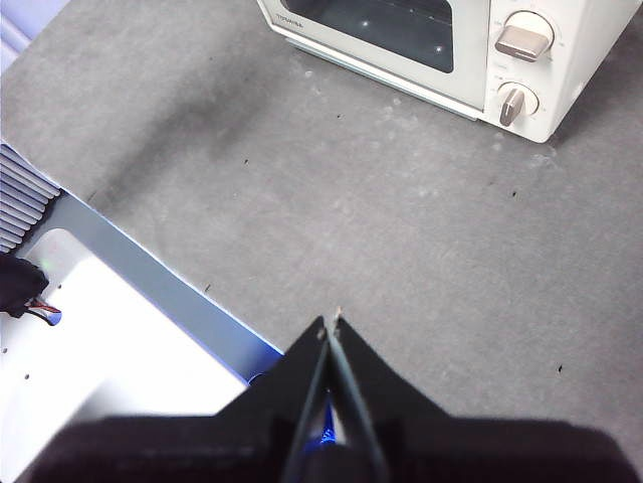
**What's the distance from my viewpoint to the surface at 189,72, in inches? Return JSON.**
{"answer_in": 24.9}

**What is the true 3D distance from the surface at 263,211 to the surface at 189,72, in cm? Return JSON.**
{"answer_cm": 26.1}

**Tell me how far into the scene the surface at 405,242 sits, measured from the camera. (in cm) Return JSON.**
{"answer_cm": 45.8}

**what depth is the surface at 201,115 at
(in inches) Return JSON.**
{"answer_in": 23.5}

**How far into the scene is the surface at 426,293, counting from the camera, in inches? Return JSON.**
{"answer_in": 17.1}

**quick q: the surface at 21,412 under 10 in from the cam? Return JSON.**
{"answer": false}

